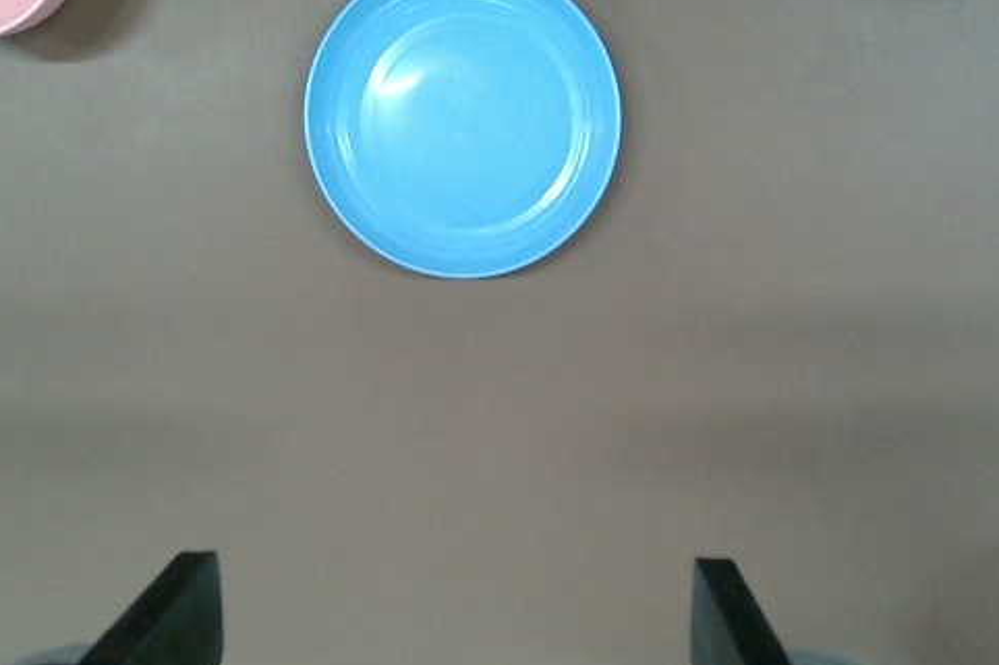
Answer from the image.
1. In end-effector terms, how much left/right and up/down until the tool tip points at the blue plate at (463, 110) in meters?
0.02 to the left, 0.13 up
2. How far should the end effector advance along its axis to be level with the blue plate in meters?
0.37
